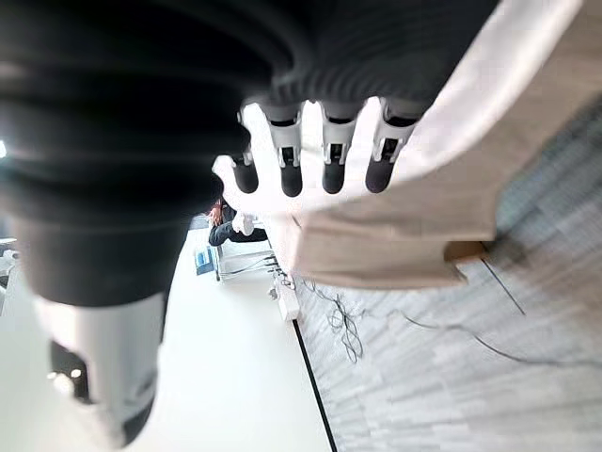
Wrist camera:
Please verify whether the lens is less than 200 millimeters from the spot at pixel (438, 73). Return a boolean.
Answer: True
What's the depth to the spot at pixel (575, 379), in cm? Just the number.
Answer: 61.9
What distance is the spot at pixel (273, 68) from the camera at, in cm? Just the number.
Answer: 6.6
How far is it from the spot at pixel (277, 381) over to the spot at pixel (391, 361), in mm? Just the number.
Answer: 1022
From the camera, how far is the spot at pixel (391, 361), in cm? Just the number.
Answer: 120.4
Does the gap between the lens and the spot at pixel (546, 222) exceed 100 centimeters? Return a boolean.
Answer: False
